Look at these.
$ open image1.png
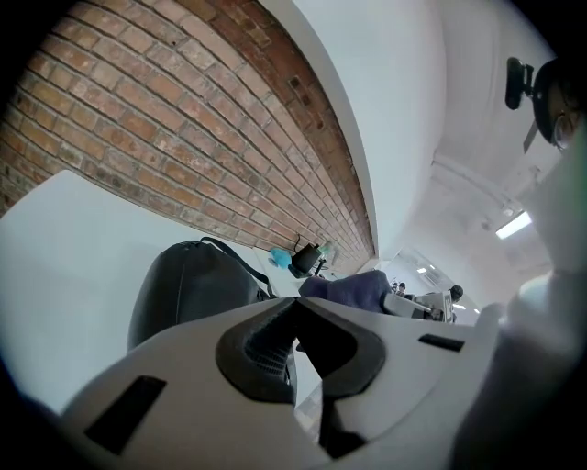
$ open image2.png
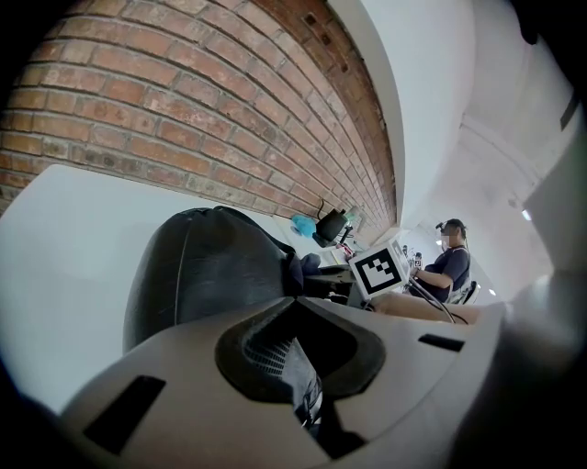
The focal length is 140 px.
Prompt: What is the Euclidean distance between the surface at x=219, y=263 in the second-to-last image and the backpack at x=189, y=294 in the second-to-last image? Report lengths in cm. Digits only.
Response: 8.7

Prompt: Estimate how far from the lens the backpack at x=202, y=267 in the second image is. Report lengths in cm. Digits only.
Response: 11.5

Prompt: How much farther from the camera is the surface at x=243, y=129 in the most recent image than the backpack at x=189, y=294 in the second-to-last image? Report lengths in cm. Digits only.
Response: 16.2

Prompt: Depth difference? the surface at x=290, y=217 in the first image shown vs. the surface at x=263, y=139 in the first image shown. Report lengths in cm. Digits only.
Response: 29.4

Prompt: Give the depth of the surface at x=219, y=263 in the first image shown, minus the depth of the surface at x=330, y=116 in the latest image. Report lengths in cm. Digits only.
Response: -16.3

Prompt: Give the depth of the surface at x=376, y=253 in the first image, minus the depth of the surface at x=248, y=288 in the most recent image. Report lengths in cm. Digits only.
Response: 229.6

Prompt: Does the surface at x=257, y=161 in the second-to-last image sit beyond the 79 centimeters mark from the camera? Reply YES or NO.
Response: NO

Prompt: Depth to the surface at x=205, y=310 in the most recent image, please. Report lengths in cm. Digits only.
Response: 9.2

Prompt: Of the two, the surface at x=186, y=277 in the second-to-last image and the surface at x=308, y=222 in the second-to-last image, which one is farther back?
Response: surface at x=308, y=222 in the second-to-last image

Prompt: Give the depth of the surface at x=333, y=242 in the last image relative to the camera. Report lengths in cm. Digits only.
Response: 77.2

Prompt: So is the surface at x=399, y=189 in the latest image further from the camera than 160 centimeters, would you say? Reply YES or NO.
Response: NO

